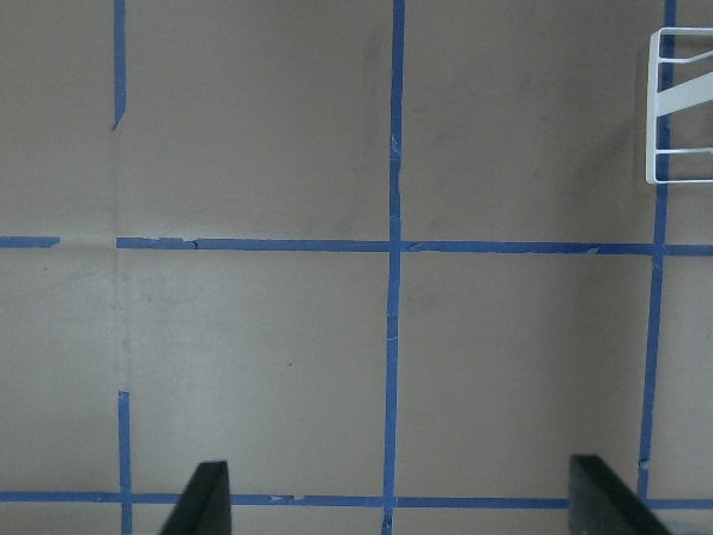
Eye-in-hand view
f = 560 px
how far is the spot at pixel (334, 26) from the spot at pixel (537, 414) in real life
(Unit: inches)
The distance separating the spot at pixel (537, 414) and the spot at pixel (334, 26) is roughly 15.6 inches.

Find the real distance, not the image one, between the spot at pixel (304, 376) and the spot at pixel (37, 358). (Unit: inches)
The distance separating the spot at pixel (304, 376) and the spot at pixel (37, 358) is roughly 9.8 inches.

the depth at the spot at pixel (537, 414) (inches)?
Along the camera's viewing axis, the spot at pixel (537, 414) is 20.6 inches out.

